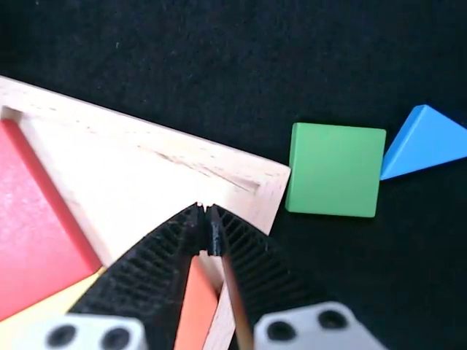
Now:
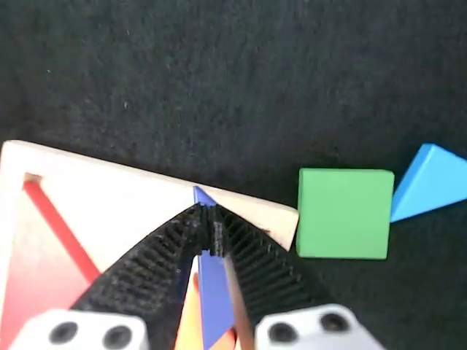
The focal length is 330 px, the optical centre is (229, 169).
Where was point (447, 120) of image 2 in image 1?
[439, 81]
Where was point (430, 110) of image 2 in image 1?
[423, 70]
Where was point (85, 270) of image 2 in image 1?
[62, 218]
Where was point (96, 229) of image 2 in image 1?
[77, 176]
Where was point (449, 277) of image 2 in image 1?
[437, 240]
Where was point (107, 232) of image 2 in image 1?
[89, 179]
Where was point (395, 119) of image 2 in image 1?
[389, 77]
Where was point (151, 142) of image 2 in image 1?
[141, 86]
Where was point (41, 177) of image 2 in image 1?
[20, 113]
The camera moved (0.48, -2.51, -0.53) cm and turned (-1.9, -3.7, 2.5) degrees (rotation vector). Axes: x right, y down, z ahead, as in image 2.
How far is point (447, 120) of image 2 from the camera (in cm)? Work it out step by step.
In image 1: (439, 81)
Lens distortion: small
With the camera's turn undone = (439, 81) rotated by (1.9, 3.7, -2.5) degrees = (468, 55)
Shift in y = 55 − 120 = -65 px
Pixels from centre = 55 − 169 = -114 px
Depth = (focal length × move down − pixels from centre × move ahead) / shift = (330 × (-2.51) − (-114) × (-0.53)) / (-65) = (-828.3 − 60.42) / (-65) = -888.72 / (-65) = 13.7 cm
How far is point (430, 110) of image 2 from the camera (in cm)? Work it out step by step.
In image 1: (423, 70)
Lens distortion: small
With the camera's turn undone = (423, 70) rotated by (1.9, 3.7, -2.5) degrees = (450, 44)
Shift in y = 44 − 110 = -66 px
Pixels from centre = 44 − 169 = -125 px
Depth = (focal length × move down − pixels from centre × move ahead) / shift = (330 × (-2.51) − (-125) × (-0.53)) / (-66) = (-828.3 − 66.25) / (-66) = -894.55 / (-66) = 13.6 cm
